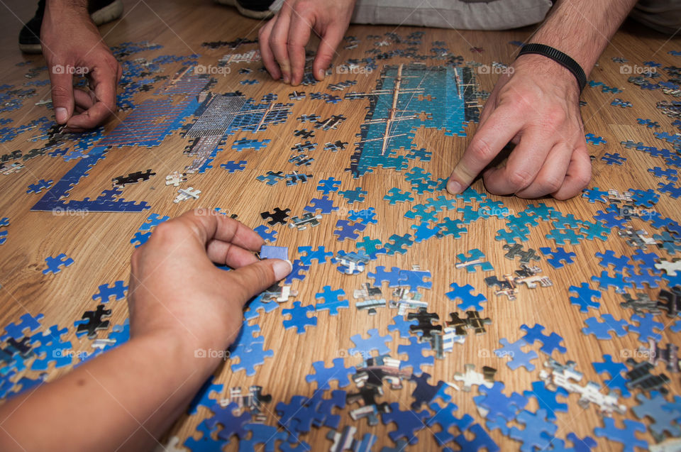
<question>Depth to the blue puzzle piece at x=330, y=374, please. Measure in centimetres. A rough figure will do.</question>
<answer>Roughly 27 centimetres.</answer>
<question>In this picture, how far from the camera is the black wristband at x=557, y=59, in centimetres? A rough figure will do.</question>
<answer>Roughly 40 centimetres.</answer>
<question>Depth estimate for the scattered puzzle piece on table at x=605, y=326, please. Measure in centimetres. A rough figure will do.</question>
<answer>Roughly 28 centimetres.</answer>
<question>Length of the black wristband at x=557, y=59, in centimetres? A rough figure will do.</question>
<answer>Roughly 5 centimetres.</answer>
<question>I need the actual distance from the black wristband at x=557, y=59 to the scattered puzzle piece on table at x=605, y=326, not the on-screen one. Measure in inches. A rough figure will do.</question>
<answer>Roughly 9 inches.</answer>
